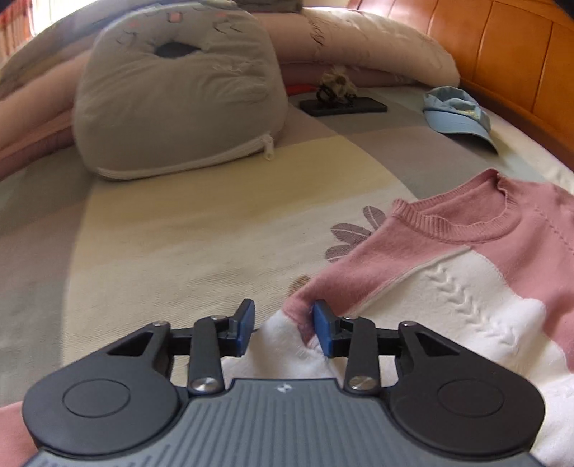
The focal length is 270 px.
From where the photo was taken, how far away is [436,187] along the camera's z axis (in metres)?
0.266

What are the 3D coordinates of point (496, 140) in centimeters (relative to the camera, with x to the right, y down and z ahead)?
(46.7, -22.4, 41.7)

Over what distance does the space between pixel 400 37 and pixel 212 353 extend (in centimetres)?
81.8

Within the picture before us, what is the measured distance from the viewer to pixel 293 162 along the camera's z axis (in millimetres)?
296

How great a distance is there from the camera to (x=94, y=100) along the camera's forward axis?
24.2 centimetres

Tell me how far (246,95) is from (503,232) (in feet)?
1.065

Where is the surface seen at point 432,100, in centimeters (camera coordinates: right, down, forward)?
(30.4, -29.2, 43.1)

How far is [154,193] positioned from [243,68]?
19.7 centimetres

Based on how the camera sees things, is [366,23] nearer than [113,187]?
No

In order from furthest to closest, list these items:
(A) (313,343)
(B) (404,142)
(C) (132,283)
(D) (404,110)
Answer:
(D) (404,110) > (B) (404,142) > (C) (132,283) > (A) (313,343)

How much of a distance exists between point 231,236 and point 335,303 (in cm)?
10.3

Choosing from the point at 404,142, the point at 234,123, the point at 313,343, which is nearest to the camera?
the point at 313,343

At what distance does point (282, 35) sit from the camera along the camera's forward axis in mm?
407

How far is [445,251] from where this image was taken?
0.196 meters

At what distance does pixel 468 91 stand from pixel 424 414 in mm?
1055

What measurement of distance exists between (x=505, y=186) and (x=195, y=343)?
0.394m

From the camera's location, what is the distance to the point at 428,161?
12.17 inches

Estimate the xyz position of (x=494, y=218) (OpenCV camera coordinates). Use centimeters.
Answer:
(22.9, -2.6, 22.3)

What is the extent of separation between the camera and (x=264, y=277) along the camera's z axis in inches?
7.43

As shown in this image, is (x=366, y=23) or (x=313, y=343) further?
(x=366, y=23)

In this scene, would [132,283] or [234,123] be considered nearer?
[132,283]

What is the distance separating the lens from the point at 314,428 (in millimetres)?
48

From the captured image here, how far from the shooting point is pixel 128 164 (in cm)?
26.3
